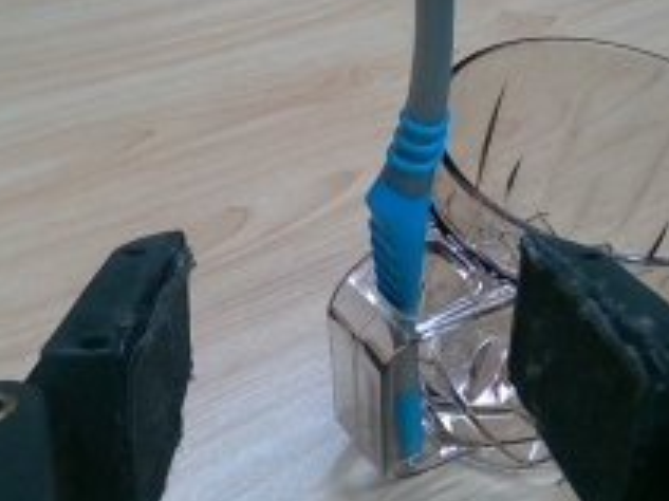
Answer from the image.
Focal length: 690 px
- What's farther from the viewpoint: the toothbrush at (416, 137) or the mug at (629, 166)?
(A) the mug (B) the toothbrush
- A
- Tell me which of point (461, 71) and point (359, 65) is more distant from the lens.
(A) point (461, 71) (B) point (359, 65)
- B
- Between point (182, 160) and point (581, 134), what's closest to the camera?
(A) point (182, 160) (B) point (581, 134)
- B
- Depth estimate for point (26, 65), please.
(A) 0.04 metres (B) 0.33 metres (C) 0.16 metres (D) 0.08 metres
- B
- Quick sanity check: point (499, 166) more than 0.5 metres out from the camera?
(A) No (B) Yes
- A
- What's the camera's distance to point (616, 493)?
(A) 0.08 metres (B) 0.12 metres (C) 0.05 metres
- A
